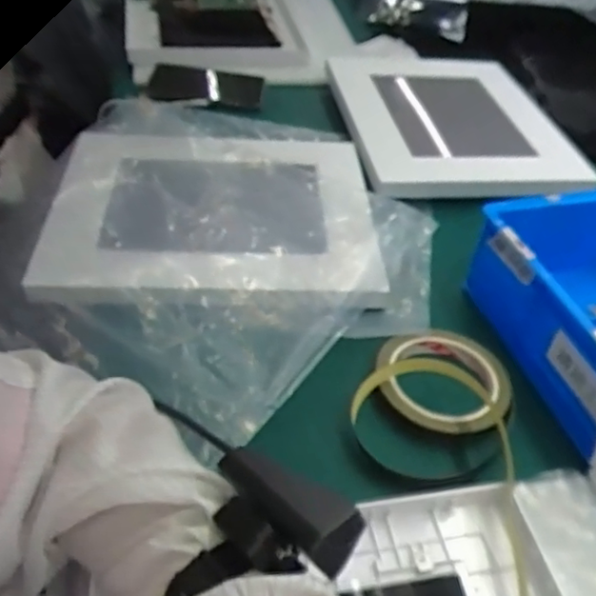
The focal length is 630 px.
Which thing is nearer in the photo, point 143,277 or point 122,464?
point 122,464

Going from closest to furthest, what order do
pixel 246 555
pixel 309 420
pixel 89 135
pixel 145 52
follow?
1. pixel 246 555
2. pixel 309 420
3. pixel 89 135
4. pixel 145 52

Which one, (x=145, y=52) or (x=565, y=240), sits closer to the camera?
(x=565, y=240)

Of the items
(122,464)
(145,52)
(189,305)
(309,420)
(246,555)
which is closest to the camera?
(246,555)

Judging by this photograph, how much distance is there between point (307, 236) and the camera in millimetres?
583

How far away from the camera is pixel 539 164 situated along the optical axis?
0.688 m

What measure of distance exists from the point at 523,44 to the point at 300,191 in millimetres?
732

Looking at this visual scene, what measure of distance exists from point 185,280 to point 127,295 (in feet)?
0.165

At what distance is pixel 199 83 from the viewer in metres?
1.044

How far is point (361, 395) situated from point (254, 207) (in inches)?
10.56

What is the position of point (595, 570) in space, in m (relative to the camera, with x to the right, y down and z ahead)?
(0.171, 0.157, 0.364)

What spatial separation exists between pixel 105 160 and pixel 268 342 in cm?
33.4

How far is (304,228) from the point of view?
59.3 centimetres

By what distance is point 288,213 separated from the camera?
2.036 ft

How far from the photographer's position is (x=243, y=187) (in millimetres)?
669

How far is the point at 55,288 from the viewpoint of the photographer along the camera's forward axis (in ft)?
1.723

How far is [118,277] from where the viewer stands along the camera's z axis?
21.08 inches

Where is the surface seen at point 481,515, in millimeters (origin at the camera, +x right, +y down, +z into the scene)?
(113, 135, 391)

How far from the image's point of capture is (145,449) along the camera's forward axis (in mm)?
319

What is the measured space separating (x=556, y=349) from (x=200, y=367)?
0.852 ft

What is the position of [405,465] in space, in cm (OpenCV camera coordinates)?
(7.2, 11.3, 42.8)

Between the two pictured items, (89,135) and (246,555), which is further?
(89,135)

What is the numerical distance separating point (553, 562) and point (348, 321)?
0.724 feet
